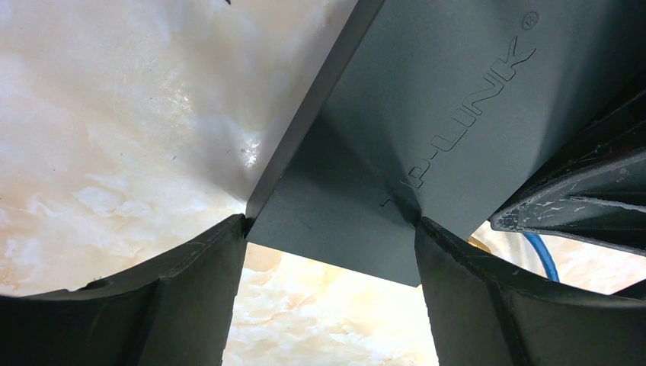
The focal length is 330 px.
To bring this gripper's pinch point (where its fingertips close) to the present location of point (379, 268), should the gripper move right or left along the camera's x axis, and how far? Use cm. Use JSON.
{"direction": "right", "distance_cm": 2.6}

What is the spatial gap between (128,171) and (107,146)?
1.3cm

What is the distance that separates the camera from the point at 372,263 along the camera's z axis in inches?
6.32

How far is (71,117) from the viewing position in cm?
12.4

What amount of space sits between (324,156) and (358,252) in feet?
0.180

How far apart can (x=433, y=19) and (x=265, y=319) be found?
0.650ft

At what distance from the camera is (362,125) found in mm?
119

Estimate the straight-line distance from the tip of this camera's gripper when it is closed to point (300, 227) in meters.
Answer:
0.015

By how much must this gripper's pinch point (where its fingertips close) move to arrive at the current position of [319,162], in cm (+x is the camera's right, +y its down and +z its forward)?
(-0.3, -2.7, -2.4)

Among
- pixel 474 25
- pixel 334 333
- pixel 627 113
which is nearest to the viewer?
pixel 474 25

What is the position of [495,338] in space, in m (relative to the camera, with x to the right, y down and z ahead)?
(0.039, 0.036, 0.076)

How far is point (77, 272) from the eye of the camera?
0.170m

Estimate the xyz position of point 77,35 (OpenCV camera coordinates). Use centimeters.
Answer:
(-8.4, -4.9, 10.8)

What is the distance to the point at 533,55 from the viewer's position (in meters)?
0.113

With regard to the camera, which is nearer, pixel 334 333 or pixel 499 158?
pixel 499 158

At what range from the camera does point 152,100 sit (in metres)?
0.124

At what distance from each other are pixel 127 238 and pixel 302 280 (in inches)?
3.86

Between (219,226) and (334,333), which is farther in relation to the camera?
(334,333)

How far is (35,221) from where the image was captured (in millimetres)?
148

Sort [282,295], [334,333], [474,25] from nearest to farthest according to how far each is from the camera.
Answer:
1. [474,25]
2. [282,295]
3. [334,333]

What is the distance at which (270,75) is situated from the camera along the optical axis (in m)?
0.126

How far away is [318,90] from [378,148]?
0.102ft

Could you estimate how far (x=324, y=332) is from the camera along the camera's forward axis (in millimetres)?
239

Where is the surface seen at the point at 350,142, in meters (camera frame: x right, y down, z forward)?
(0.008, -0.015, 0.122)

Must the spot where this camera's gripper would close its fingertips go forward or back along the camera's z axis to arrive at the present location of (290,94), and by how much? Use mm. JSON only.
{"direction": "back", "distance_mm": 18}

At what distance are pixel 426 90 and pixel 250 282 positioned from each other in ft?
0.477
